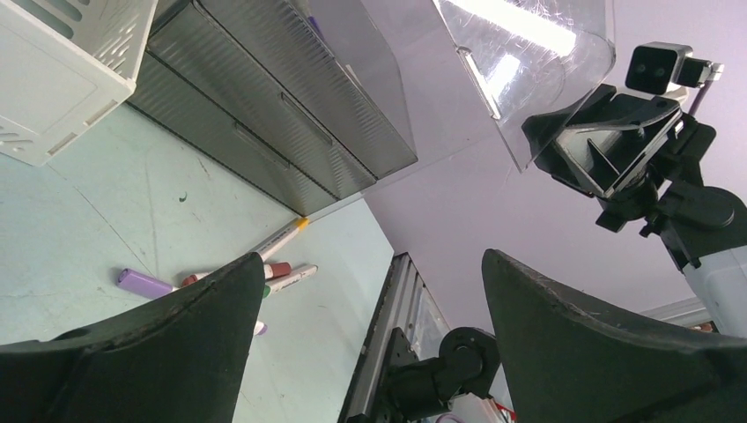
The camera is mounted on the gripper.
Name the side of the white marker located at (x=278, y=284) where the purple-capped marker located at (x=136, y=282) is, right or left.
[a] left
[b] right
[a] left

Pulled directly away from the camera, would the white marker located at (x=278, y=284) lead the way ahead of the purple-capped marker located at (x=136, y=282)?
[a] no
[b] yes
[b] yes

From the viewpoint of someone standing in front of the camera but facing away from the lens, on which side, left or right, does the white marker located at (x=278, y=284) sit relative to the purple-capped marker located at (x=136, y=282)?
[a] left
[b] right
[b] right

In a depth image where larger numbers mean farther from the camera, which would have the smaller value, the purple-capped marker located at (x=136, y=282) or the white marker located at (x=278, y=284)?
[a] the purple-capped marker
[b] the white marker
[a] the purple-capped marker

